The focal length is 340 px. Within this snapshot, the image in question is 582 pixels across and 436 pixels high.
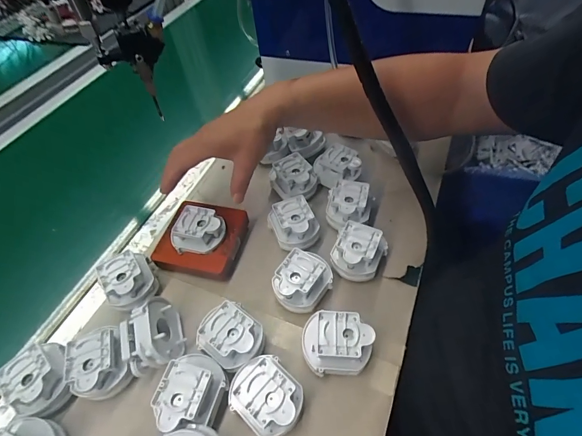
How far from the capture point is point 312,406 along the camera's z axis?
34.2 cm

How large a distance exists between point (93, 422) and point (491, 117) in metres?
0.52

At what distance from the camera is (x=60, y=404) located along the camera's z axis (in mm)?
341

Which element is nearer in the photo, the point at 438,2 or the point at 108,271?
the point at 108,271

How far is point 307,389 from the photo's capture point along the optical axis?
351 millimetres

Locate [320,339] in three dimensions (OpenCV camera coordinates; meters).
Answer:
(0.029, 0.119, 0.331)

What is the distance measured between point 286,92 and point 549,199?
0.26m

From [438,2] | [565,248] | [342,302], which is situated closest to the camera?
[565,248]

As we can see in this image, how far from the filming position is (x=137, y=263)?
0.40 m

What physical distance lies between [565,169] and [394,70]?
0.20 m

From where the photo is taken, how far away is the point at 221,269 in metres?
0.41

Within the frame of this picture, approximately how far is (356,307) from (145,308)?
0.24 metres

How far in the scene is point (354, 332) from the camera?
0.34m

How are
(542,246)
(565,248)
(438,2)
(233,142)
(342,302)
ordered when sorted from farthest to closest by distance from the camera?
(438,2)
(342,302)
(233,142)
(542,246)
(565,248)

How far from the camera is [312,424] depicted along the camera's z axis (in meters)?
0.33

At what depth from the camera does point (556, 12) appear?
83.3 centimetres

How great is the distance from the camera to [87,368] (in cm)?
33.2

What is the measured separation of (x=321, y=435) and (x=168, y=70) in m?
1.19

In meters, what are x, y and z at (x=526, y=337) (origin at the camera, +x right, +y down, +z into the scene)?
(0.165, 0.084, 0.237)

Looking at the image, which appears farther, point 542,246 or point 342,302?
point 342,302

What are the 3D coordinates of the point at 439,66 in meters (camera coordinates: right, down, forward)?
(0.159, -0.163, 0.361)

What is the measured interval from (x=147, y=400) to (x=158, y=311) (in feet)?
0.29

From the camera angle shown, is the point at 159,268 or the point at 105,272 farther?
the point at 159,268
